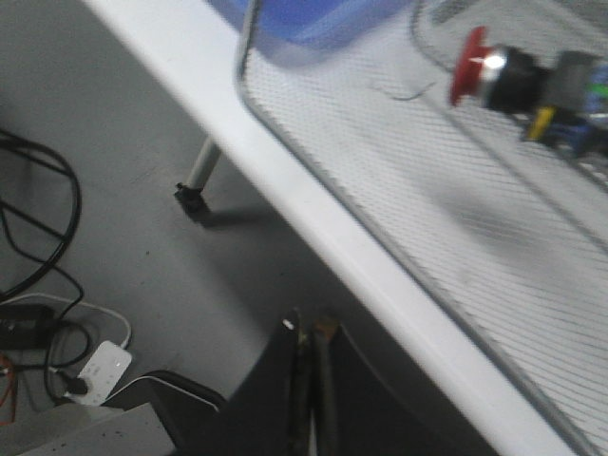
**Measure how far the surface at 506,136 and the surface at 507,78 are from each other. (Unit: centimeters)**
13.2 cm

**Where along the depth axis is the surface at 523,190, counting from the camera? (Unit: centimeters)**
About 30.2 cm from the camera.

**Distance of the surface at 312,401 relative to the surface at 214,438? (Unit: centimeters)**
3.4 cm

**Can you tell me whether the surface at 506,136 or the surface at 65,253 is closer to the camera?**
The surface at 506,136 is closer.

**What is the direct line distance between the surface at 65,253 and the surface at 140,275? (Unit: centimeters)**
Approximately 19.6 cm.

